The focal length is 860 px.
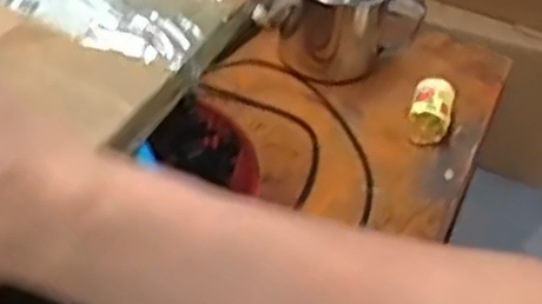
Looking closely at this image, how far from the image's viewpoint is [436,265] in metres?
0.270

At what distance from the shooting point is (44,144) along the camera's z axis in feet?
0.682

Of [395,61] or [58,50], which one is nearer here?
[58,50]

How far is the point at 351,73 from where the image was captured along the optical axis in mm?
589

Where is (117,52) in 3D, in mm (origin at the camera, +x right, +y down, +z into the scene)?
(-60, -39, 335)

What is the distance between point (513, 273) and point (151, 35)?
0.164 m

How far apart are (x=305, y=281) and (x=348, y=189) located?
260 millimetres

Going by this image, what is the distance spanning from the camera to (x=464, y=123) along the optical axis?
563mm

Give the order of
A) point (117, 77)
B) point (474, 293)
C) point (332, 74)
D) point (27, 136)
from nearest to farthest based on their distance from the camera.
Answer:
1. point (27, 136)
2. point (474, 293)
3. point (117, 77)
4. point (332, 74)

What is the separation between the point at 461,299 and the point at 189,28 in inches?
6.23

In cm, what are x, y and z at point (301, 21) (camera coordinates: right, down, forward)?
(2.0, -8.8, 57.7)

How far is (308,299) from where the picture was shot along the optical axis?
245 millimetres

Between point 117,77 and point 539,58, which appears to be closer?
point 117,77

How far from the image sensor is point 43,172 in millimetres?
209

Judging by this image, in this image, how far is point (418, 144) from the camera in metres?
0.543

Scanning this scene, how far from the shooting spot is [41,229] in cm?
21.5

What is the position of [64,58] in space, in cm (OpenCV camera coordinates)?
(-8.0, -3.6, 33.1)

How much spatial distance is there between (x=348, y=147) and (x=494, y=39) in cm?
102.9

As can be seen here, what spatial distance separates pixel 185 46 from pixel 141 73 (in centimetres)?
2.7

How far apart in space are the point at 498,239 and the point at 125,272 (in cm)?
137.2

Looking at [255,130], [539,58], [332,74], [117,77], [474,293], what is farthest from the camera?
[539,58]

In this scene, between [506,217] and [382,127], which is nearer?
[382,127]

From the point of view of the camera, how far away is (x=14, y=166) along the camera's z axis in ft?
0.671
